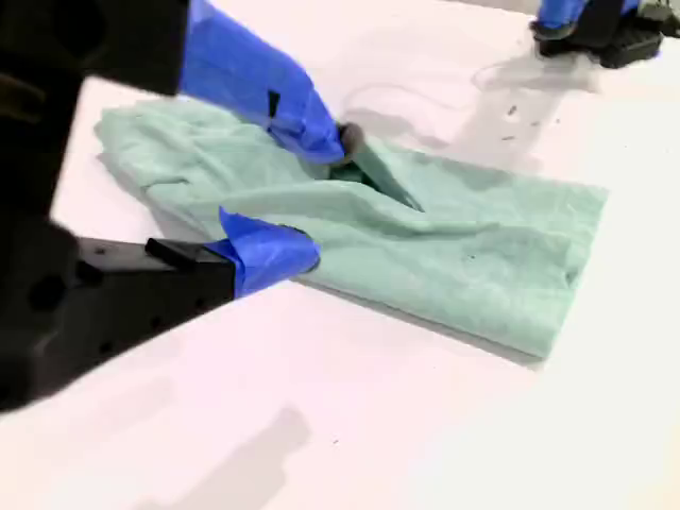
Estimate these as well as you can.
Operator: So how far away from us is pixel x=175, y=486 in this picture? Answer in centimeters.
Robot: 16.8 cm
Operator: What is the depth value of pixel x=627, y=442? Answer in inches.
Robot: 7.1 in
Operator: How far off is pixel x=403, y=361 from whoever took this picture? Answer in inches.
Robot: 8.1 in
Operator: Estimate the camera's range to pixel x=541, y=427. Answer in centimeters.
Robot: 18.5 cm
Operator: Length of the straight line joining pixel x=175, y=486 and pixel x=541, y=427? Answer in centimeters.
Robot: 14.0 cm
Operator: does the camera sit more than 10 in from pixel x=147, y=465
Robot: no
